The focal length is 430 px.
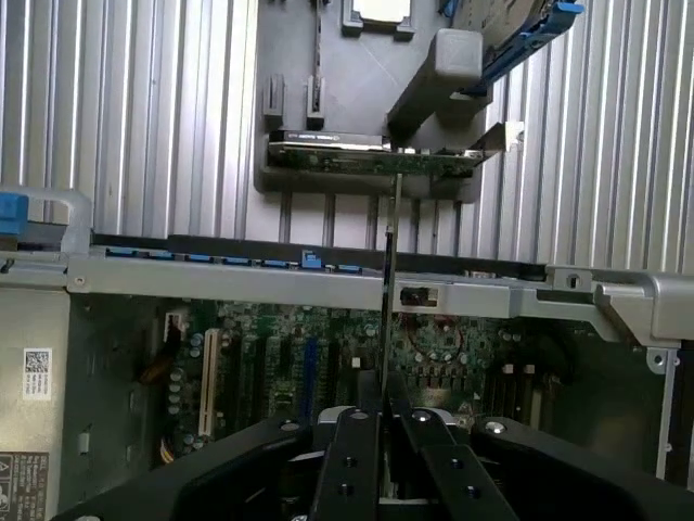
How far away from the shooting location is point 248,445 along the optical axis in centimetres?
9.4

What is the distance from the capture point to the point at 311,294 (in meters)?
0.216

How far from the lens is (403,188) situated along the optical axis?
39.2 cm

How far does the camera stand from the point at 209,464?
86 millimetres

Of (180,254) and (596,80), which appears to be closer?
(180,254)

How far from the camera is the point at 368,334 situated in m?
0.373

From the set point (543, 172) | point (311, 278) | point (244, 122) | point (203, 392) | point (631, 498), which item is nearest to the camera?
point (631, 498)

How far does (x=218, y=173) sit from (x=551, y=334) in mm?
321

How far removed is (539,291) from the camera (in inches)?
9.75

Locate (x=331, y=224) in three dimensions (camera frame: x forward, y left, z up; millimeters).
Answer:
(385, 13, 37)

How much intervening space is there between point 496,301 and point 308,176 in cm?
20.7

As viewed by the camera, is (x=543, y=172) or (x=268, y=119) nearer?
(x=268, y=119)

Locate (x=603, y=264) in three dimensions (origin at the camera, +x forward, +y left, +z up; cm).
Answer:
(41.6, -25.3, 0.1)

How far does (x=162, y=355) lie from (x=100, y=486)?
0.084 m

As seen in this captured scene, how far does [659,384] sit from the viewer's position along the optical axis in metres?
0.249

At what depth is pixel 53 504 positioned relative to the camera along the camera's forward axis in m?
0.209

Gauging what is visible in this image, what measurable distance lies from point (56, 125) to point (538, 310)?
0.399 m

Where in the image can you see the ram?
(387, 282)
